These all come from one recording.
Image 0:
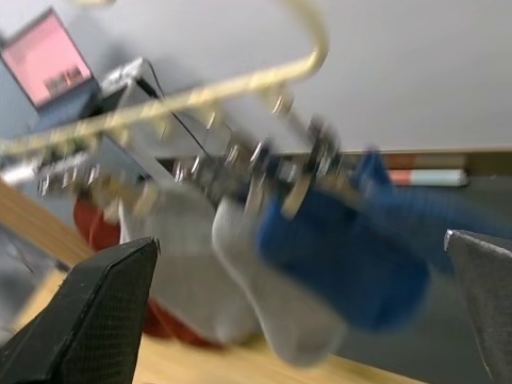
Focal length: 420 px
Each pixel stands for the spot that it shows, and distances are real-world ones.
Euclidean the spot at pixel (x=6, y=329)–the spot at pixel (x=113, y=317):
0.201 m
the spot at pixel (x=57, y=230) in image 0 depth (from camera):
0.572 m
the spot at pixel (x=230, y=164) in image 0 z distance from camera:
0.217 m
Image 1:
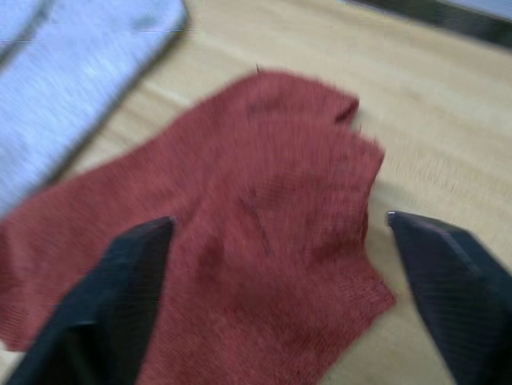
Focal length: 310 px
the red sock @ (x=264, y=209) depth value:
0.133 m
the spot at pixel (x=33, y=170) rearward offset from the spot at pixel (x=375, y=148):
0.028 m
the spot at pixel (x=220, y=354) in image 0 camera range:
0.407 m
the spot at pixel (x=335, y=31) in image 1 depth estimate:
0.181 m
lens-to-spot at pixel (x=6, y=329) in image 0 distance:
0.232 m
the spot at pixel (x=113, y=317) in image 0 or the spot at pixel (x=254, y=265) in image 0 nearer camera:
The spot at pixel (x=113, y=317) in image 0
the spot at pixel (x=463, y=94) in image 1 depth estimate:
0.158 m
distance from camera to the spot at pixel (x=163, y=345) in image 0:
0.453 m
